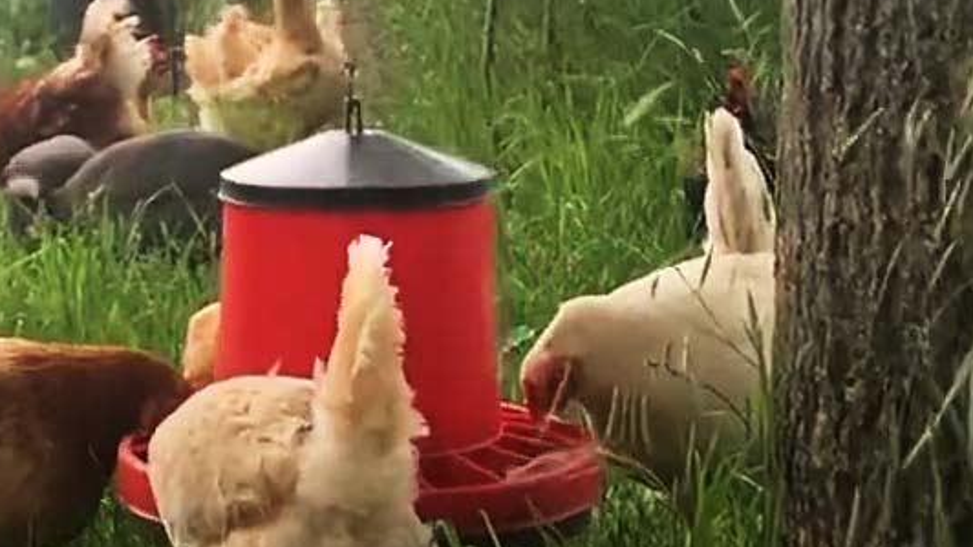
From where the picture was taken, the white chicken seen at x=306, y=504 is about 2.37 metres away.
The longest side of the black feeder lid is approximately 0.23 metres.
